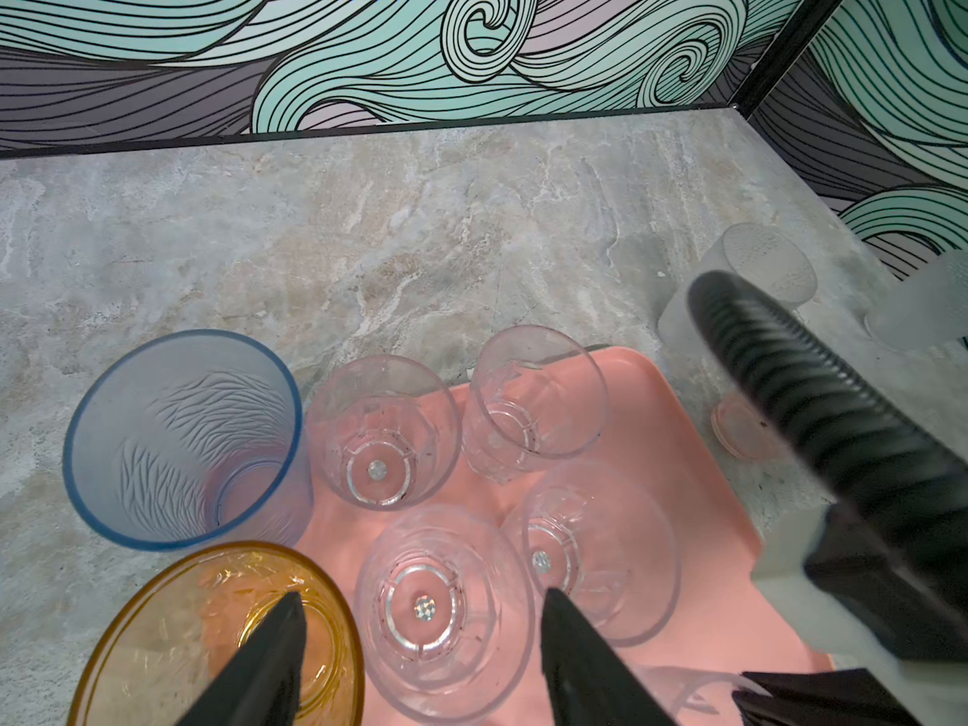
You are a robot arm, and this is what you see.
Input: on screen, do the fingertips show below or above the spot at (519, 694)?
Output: Above
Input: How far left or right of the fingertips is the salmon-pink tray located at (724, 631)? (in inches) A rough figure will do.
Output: right 8
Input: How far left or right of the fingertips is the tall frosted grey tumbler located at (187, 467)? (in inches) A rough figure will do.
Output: left 5
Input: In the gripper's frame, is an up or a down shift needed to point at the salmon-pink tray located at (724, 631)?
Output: down
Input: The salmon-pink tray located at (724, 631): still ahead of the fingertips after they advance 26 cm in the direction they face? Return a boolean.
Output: False
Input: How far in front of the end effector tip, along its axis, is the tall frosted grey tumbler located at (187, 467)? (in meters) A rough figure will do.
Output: 0.12
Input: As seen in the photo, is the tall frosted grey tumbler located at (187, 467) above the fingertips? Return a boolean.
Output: True
